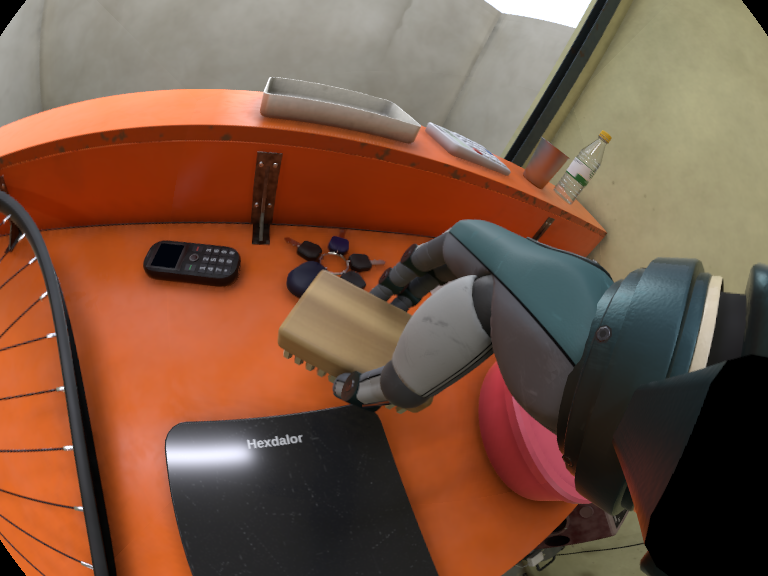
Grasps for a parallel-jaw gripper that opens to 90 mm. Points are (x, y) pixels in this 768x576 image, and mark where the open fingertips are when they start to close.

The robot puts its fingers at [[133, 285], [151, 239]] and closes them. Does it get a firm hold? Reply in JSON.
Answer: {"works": false, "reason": "slips"}

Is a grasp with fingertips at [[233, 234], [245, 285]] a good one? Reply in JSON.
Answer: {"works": false, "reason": "slips"}

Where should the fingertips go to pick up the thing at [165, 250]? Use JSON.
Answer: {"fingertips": [[180, 296], [204, 240]]}

